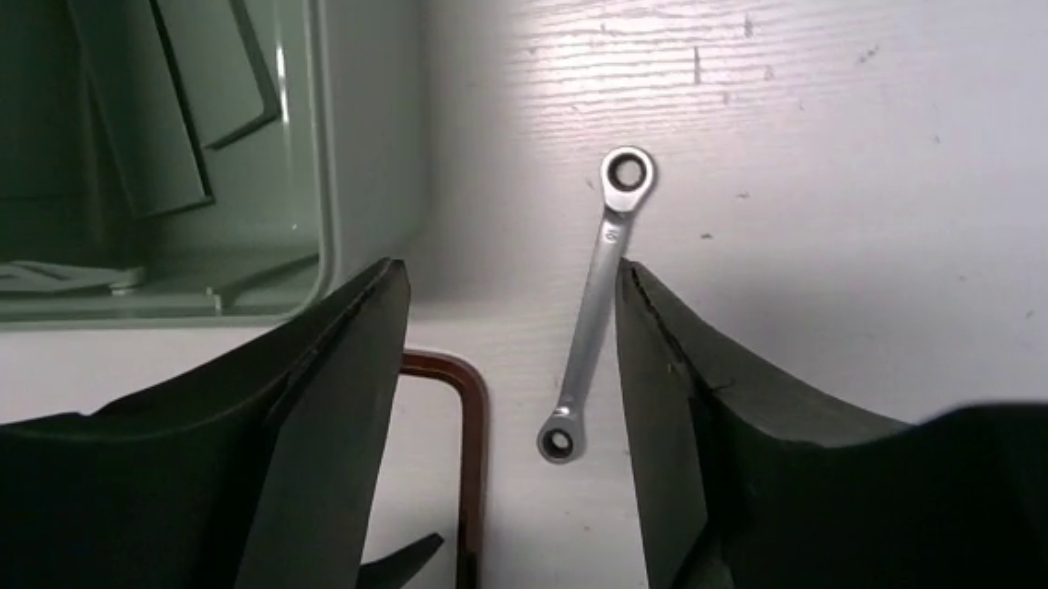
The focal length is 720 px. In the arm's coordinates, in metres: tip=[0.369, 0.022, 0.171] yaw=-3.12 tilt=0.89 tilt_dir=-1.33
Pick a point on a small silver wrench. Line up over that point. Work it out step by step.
Small silver wrench: pixel (627, 168)
Going straight down, the gripper lands at: (625, 231)
Gap right in the picture ~ 0.001 m
Gap up in the picture ~ 0.026 m
Picture right, in the arm's axes = (cos(yaw), sin(yaw)) = (cos(-3.12), sin(-3.12)) = (-1.000, -0.022)
Picture up, in the arm's axes = (-sin(yaw), cos(yaw)) = (0.022, -1.000)
Move = gap right * picture right + gap up * picture up = 0.001 * (-1.000, -0.022) + 0.026 * (0.022, -1.000) = (0.000, -0.026) m
New position = tip + move = (0.369, 0.022) + (0.000, -0.026) = (0.369, -0.004) m
Distance to move = sqrt(0.000**2 + (-0.026)**2) = 0.026 m
Lined up already (within 0.02 m)? 0.026 >= 0.02, so no
